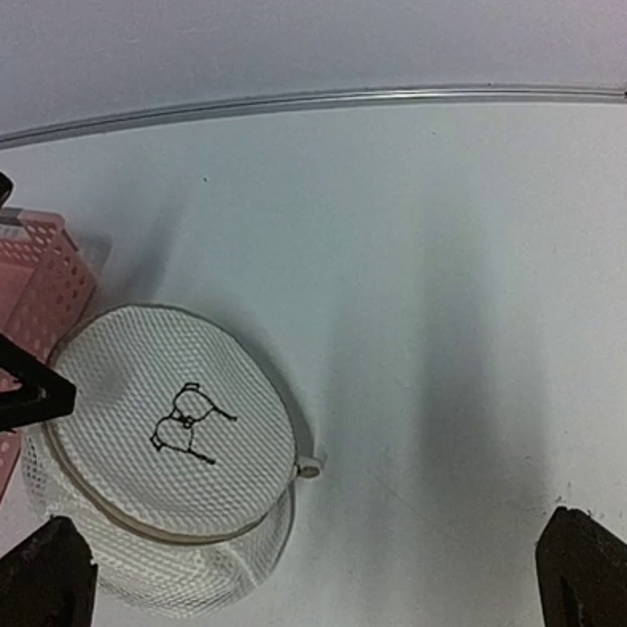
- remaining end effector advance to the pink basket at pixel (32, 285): 29cm.
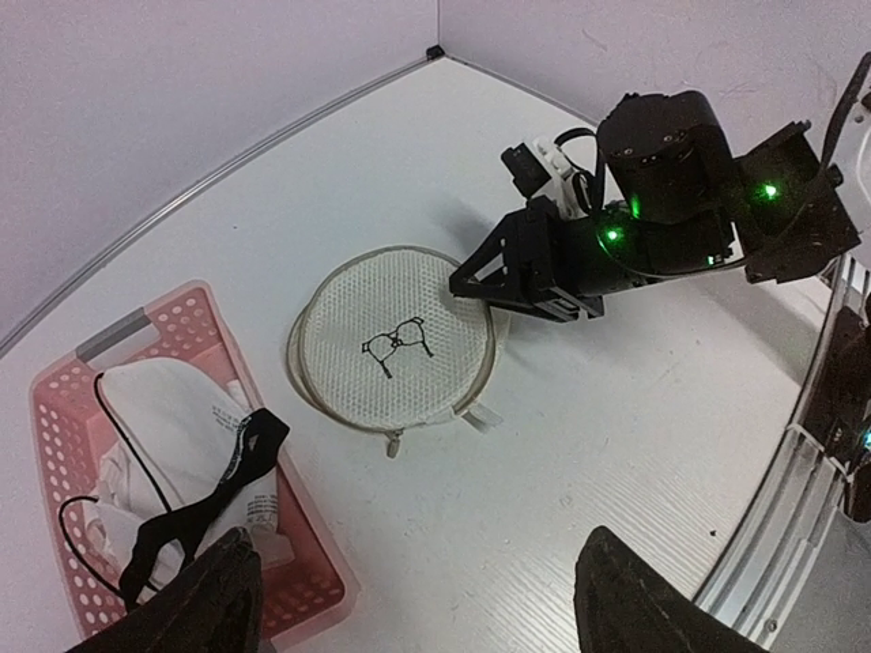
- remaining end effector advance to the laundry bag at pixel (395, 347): 27cm.
